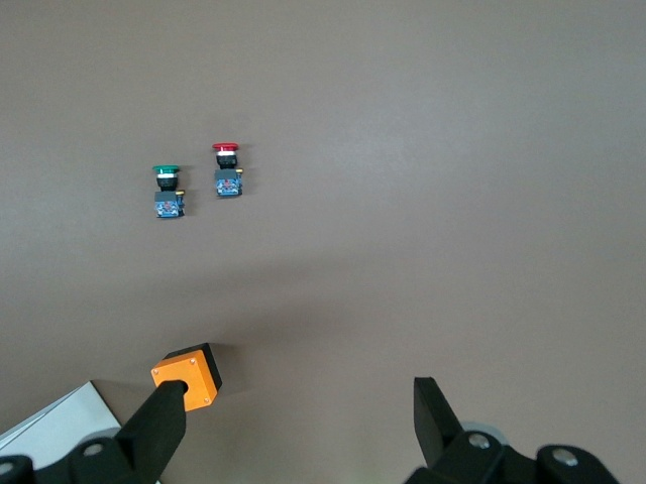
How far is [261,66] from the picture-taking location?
23.16 inches

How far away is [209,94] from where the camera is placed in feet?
1.949

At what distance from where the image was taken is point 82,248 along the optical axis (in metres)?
0.625

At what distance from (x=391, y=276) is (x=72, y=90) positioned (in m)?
0.574

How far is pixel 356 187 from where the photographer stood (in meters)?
0.611

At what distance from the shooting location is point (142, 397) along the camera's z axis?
65.7cm

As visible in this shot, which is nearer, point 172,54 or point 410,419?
point 172,54

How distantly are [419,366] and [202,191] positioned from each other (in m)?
0.453

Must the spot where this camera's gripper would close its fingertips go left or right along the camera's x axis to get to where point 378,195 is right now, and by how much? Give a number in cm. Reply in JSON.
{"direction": "right", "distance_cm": 9.3}

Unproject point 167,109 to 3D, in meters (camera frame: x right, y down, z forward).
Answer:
(-0.243, -0.207, 0.597)

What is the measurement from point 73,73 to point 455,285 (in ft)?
2.236

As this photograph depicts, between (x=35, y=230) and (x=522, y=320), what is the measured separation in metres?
0.801

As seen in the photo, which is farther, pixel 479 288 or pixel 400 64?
pixel 479 288

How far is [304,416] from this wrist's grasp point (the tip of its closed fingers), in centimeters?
54.9

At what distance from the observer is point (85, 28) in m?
0.583

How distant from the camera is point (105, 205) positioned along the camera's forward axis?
0.616m

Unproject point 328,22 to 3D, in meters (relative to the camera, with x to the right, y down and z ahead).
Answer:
(0.005, -0.330, 0.579)

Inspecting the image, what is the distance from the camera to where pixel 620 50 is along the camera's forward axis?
0.580 metres

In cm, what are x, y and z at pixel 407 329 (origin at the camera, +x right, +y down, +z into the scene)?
(13.4, 14.0, 63.9)

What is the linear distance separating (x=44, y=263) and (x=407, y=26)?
681 millimetres

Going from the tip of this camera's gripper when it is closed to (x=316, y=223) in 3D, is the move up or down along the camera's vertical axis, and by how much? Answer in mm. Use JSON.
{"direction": "up", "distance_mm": 92}

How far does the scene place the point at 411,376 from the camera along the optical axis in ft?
2.129

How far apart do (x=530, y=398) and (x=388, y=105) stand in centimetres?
53.8

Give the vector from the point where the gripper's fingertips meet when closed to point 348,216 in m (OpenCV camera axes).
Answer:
(0.048, -0.103, 0.453)
